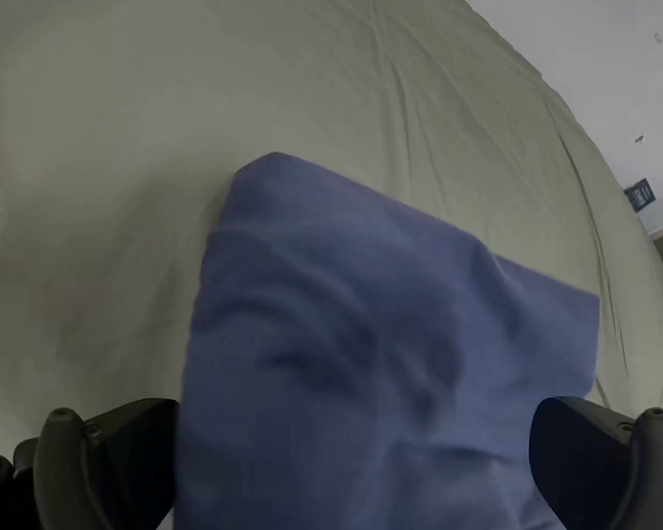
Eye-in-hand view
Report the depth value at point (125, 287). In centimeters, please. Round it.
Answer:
11 cm
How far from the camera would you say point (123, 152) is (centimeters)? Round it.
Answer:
12 cm
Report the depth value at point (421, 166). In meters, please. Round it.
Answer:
0.22 m
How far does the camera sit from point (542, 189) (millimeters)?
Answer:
350 mm
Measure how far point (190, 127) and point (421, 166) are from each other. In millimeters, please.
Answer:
159 mm
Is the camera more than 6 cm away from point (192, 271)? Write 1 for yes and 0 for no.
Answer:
1
